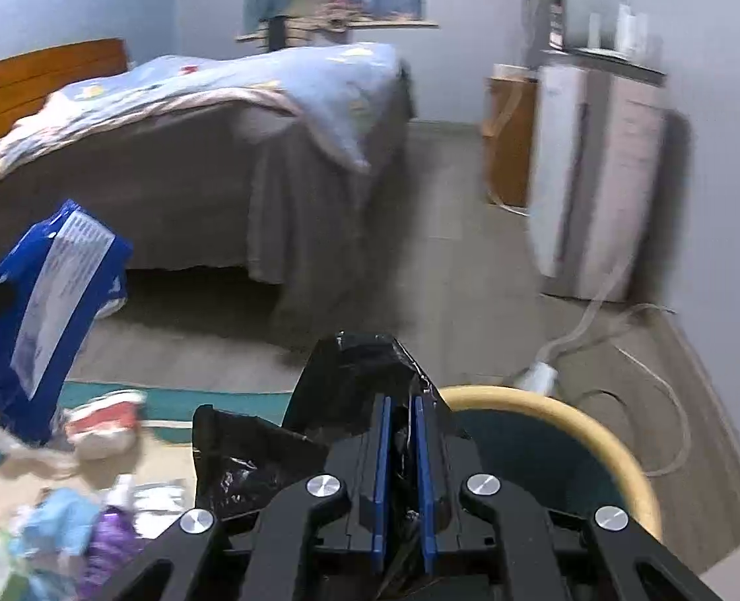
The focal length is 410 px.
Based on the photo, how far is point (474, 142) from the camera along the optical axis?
8.276 feet

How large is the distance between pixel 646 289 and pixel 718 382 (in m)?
0.39

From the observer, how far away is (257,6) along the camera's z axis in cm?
266.4

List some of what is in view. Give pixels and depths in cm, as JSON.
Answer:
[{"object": "crumpled black plastic bag", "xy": [356, 374], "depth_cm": 15.7}, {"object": "bed", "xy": [197, 143], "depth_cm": 72.2}, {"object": "white appliance", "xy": [593, 169], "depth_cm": 76.5}]

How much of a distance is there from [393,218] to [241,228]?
0.73 meters

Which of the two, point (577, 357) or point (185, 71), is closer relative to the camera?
point (577, 357)

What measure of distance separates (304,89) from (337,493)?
80.4 cm

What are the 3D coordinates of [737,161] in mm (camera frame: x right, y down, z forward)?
(648, -260, 469)

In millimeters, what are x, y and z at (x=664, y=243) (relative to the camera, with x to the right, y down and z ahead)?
(694, -143, 773)

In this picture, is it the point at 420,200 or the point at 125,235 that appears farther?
the point at 420,200

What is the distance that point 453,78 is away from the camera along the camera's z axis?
2731 millimetres

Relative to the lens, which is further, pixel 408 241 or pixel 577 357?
pixel 408 241

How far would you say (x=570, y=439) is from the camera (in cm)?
31.0

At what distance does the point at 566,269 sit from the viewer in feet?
2.98

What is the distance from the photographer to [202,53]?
287.6 centimetres

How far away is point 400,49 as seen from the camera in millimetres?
2671

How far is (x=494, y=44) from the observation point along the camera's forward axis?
2501 millimetres

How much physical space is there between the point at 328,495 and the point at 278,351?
30.47 inches
